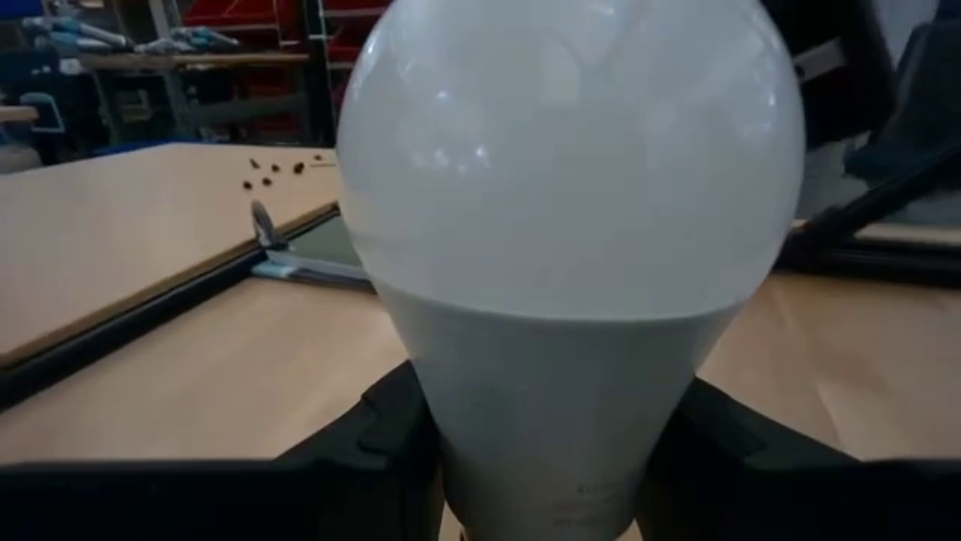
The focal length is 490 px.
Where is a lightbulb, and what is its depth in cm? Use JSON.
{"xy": [563, 226], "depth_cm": 5.3}
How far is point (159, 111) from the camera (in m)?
3.14
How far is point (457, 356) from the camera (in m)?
0.06
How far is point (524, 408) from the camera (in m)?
0.06
